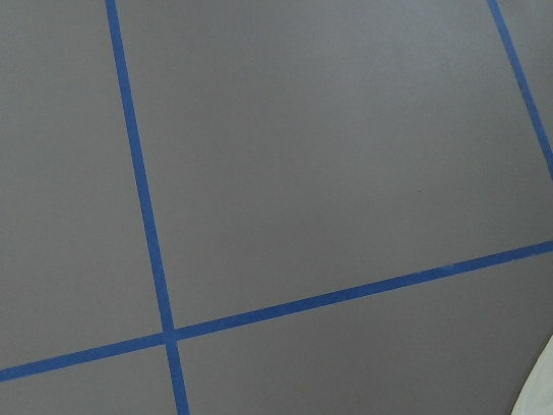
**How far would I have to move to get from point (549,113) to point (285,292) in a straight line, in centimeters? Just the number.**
33.1

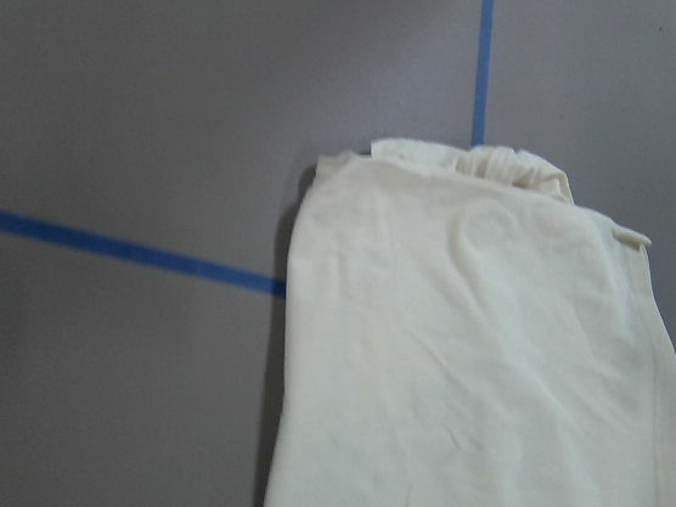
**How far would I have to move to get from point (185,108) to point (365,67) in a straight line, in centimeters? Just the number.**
12.4

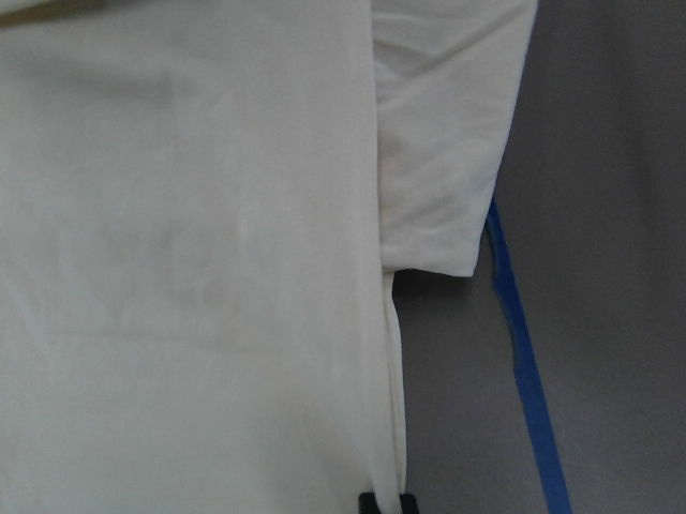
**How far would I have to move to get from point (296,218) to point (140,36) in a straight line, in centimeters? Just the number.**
9.6

